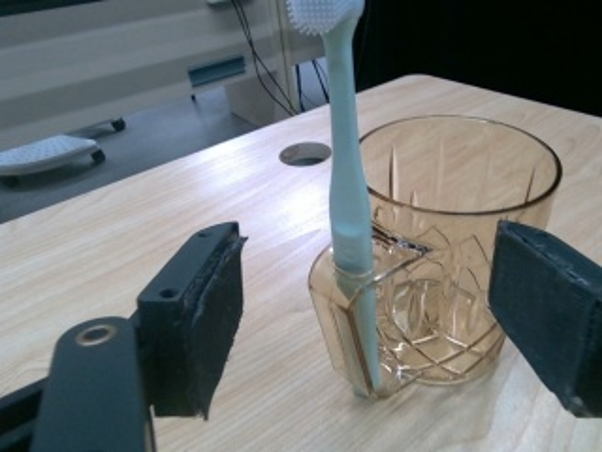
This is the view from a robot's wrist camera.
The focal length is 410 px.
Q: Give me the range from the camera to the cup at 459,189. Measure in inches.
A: 7.6 inches.
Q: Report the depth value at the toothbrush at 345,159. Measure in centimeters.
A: 11.7 centimeters.
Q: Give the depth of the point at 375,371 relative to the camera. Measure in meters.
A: 0.163 meters.
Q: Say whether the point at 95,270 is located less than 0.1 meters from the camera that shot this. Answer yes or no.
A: No.
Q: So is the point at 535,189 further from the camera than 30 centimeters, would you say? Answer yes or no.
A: No.
